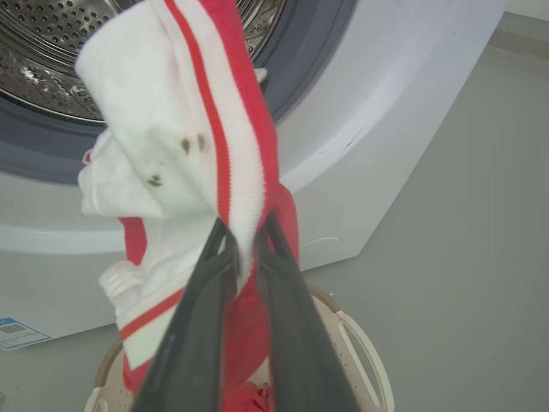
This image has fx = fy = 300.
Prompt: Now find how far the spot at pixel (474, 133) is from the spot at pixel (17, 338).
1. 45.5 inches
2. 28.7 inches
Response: 1. 45.5 inches

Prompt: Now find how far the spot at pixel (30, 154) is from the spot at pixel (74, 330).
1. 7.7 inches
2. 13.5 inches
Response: 2. 13.5 inches

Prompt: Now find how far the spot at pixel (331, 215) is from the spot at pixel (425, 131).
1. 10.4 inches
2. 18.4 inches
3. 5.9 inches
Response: 3. 5.9 inches

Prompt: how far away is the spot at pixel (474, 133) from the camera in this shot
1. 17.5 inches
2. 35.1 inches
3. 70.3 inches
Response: 2. 35.1 inches

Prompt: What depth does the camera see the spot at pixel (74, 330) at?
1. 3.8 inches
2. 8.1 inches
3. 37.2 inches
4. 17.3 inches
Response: 4. 17.3 inches

